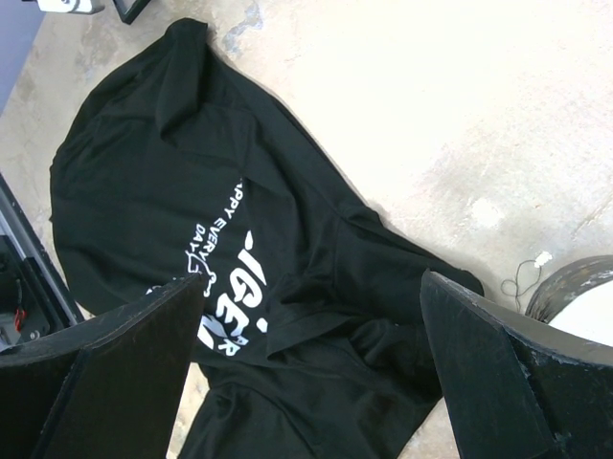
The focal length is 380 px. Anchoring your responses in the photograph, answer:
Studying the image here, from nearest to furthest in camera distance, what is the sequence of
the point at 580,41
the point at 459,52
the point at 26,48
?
the point at 580,41 → the point at 459,52 → the point at 26,48

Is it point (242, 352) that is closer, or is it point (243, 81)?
point (242, 352)

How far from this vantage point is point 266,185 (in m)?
0.369

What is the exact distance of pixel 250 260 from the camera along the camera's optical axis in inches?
15.67

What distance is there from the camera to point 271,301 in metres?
0.296

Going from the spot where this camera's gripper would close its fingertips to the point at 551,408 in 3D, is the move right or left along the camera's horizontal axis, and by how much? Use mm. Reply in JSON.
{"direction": "right", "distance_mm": 44}

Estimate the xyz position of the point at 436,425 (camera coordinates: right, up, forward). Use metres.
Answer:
(0.103, -0.160, 0.315)

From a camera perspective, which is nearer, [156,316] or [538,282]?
[156,316]

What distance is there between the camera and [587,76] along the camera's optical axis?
265 mm

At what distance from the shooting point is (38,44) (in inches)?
23.27

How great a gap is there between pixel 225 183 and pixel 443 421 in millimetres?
313

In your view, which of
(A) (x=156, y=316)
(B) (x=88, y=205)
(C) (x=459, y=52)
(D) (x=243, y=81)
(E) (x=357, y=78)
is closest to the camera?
(A) (x=156, y=316)

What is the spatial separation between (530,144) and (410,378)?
0.199m

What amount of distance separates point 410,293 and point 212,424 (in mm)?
260

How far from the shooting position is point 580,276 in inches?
8.47

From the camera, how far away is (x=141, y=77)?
1.423 ft

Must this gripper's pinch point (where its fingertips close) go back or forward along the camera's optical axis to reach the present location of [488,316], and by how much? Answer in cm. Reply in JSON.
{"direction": "back", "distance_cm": 5.4}

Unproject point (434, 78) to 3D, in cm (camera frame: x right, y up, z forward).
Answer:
(10.1, 13.1, 31.4)

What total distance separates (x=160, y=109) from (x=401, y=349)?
13.96 inches

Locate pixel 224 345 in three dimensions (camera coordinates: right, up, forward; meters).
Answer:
(-0.087, -0.107, 0.365)

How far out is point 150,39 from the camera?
18.67 inches

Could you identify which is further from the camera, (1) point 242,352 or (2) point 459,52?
(1) point 242,352

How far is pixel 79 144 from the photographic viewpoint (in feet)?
1.646

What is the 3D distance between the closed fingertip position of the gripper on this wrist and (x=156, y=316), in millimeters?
61

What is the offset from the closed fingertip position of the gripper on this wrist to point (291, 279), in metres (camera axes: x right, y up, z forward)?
(-0.016, -0.017, 0.148)

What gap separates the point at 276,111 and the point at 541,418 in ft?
1.136

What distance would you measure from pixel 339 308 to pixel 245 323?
0.131m
